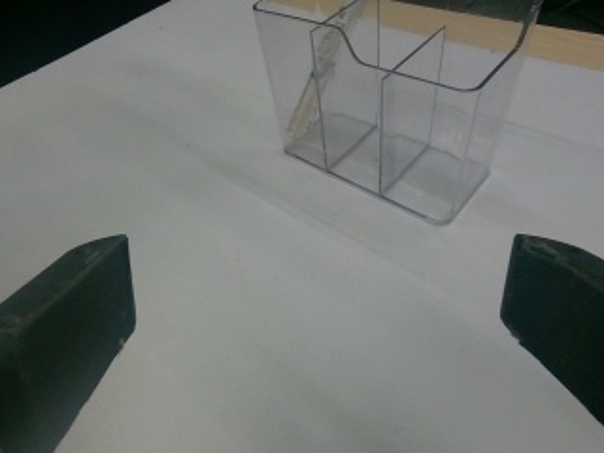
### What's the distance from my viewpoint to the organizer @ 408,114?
About 19.6 centimeters

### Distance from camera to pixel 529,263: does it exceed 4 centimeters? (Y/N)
Y

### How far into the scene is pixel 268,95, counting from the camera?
About 35.0 centimeters

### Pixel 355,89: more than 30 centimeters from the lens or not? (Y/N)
N

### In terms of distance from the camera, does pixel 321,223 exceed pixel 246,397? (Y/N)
Y

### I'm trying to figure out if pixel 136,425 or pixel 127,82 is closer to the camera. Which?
Pixel 136,425

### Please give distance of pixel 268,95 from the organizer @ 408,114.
About 18.3 centimeters

